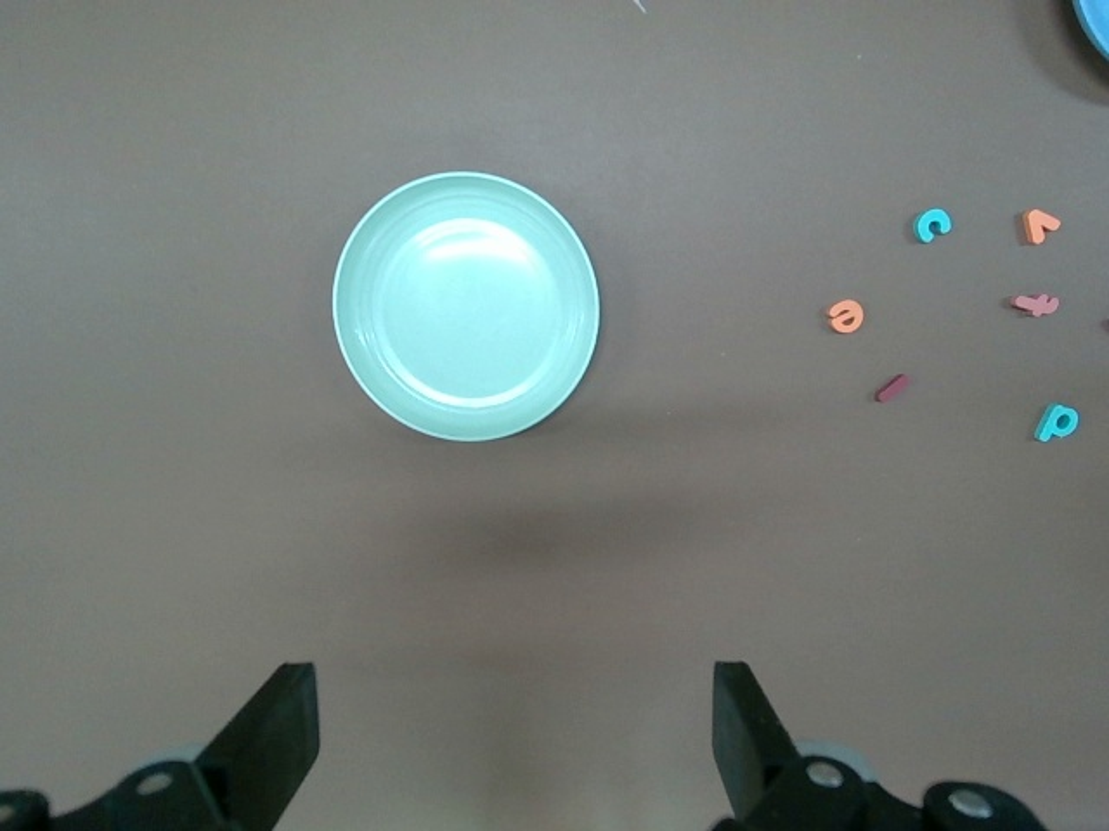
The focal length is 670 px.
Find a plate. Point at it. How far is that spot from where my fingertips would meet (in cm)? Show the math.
Where the fingertips would meet: pixel (517, 676), depth ≈ 16.4 cm
Plate: pixel (468, 303), depth ≈ 51.5 cm
Forward = object depth - fingertip depth = 51.5 - 16.4 = 35.1 cm
Right of the fingertips ≈ -5.9 cm
Down from the fingertips ≈ -15.4 cm
Straight-line distance = sqrt(forward^2 + right^2 + down^2) = sqrt(35.1^2 + (-5.9)^2 + (-15.4)^2) = 38.8 cm
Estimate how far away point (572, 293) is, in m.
0.51
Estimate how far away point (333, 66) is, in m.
0.48
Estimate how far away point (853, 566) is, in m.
0.57
